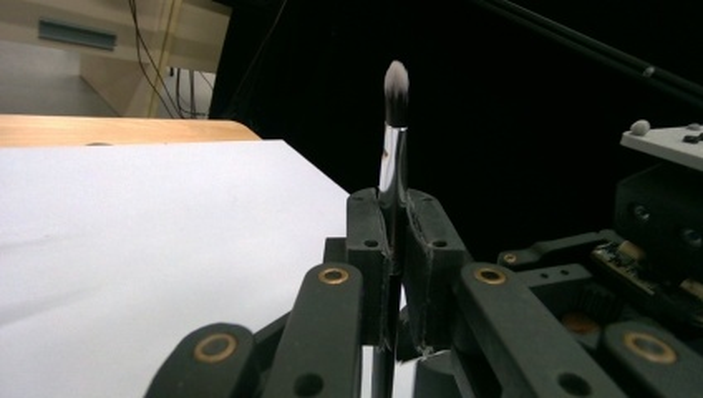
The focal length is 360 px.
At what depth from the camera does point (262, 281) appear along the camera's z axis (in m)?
0.32

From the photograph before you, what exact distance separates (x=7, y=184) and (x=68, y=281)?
4.40 inches

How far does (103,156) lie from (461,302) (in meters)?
0.40

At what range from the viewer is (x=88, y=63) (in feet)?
5.51

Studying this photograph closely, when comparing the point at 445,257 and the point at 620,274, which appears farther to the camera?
the point at 620,274

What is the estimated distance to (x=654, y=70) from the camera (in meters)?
0.84

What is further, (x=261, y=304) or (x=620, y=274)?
(x=261, y=304)

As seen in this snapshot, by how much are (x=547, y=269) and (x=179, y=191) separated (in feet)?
1.11

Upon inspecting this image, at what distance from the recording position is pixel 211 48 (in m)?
1.59

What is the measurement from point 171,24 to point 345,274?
5.411 feet

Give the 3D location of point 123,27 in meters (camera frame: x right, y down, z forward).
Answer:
(-0.814, -0.612, 1.272)

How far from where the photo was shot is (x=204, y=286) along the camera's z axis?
0.28 meters

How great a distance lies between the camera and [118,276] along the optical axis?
0.26 meters

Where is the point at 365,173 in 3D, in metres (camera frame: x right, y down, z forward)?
(0.052, -0.098, 1.372)

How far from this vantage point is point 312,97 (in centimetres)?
149.2

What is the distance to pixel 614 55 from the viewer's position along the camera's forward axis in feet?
2.86

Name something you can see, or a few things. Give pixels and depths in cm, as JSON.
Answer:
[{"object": "brush", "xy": [395, 158], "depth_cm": 9.2}]

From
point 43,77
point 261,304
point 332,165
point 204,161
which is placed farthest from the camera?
point 43,77
